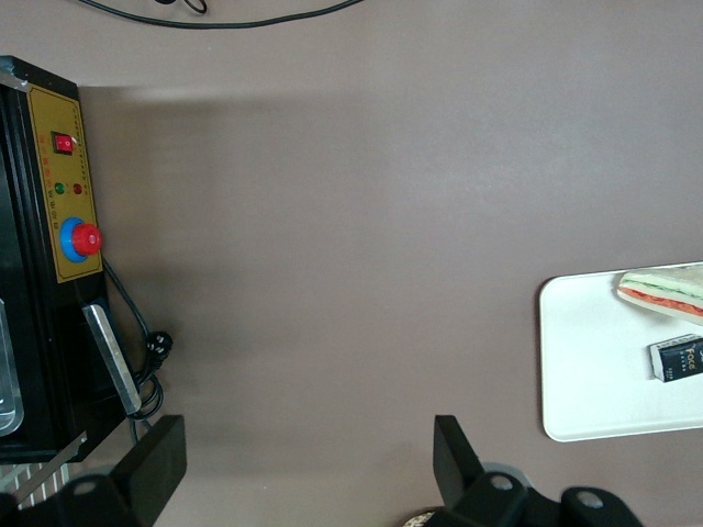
Query: Report the depth value at the surface at (80, 171).
a) 1.03m b) 0.53m
Result: b) 0.53m
Query: what is distance between the surface at (317, 75) and the surface at (655, 509)
a) 1.30m b) 0.34m c) 0.54m d) 0.83m
Result: d) 0.83m
Query: The surface at (655, 509) is less than 0.5m from camera, true?
a) No b) Yes
Result: a) No
Query: Is the surface at (256, 501) farther from the camera than the surface at (317, 75)?
a) No b) Yes
Result: b) Yes
